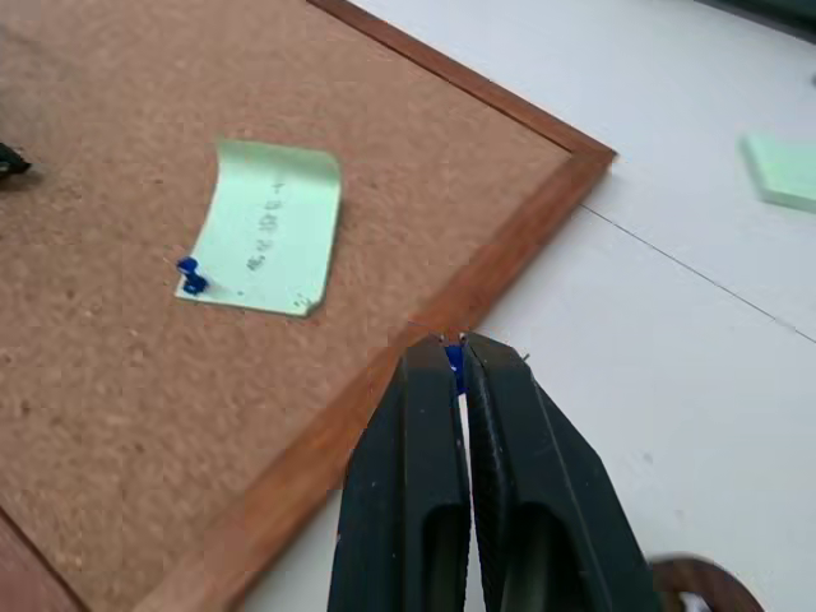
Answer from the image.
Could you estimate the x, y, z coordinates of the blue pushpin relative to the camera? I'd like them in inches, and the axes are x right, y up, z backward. (-3.0, 0.3, -7.2)
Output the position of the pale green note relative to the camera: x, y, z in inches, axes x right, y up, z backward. (-2.2, 0.9, -7.9)
